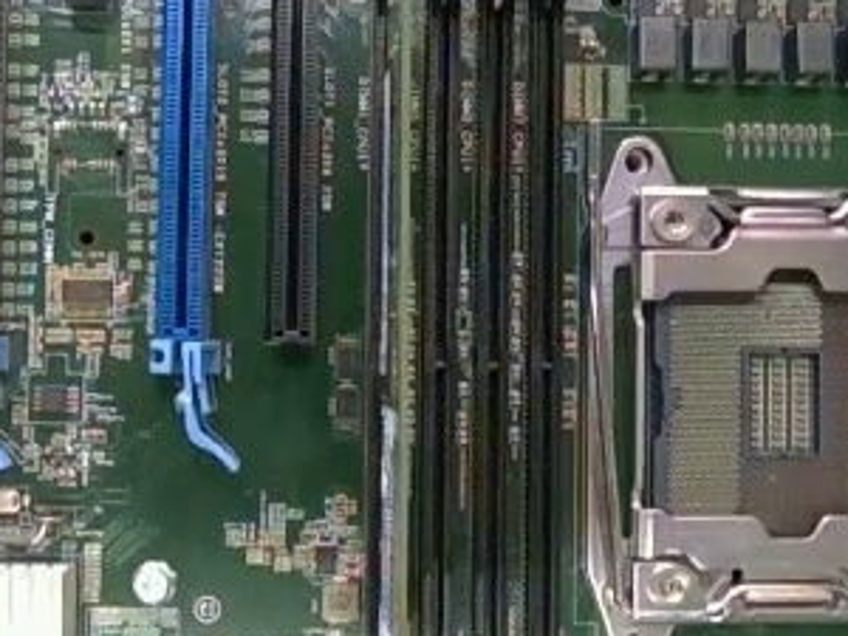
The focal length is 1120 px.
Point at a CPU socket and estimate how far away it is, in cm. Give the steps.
Pixel: (787, 462)
Edge pixels: (792, 190), (792, 620)
Apparent size = 620 - 190 = 430 px
Actual size: about 8.3 cm
Depth = focal length * actual size / apparent size = 1120 * 8.3 / 430 = 21.6 cm
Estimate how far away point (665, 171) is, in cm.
21.8
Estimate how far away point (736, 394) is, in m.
0.215
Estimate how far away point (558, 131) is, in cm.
21.6
